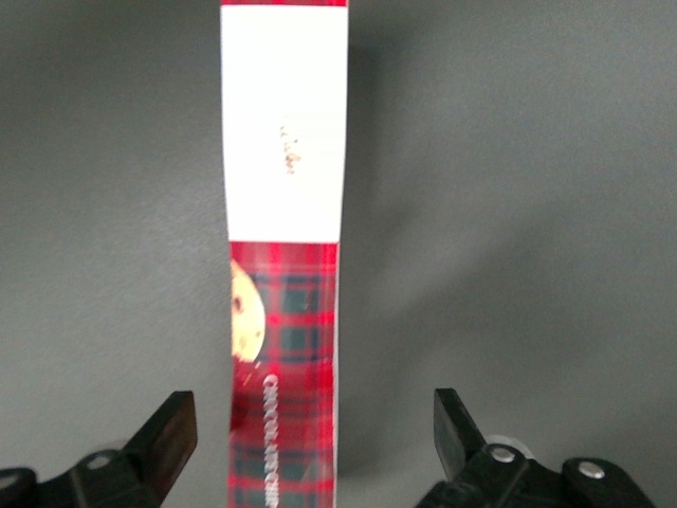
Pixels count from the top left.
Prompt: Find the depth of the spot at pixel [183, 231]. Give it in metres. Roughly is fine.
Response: 0.22m, roughly.

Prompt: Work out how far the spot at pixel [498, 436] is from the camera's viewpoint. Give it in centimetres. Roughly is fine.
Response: 23cm.

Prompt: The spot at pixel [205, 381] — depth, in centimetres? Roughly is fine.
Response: Around 22cm.

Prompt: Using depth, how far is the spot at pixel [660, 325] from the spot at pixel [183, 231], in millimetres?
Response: ~257mm

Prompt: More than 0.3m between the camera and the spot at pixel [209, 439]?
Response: No.

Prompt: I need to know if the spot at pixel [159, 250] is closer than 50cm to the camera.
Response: Yes.

